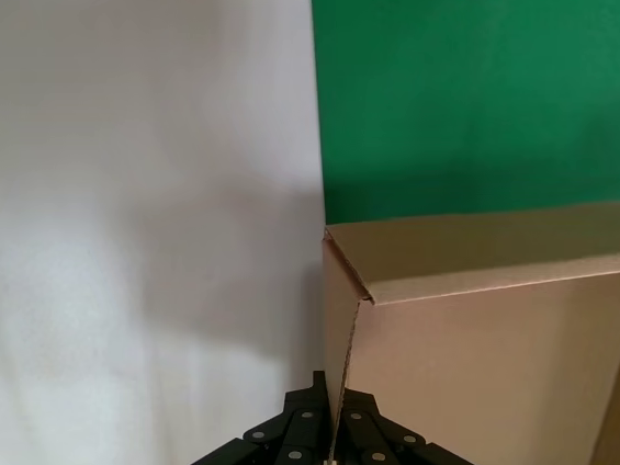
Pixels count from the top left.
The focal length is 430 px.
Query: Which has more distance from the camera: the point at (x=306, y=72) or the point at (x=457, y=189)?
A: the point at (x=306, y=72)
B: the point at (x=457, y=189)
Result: B
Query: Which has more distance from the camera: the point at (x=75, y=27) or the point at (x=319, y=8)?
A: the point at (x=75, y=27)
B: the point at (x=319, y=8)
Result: B
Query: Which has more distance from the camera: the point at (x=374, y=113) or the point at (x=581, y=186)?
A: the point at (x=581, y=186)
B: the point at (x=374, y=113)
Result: A
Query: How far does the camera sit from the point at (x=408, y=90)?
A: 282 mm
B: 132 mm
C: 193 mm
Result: C
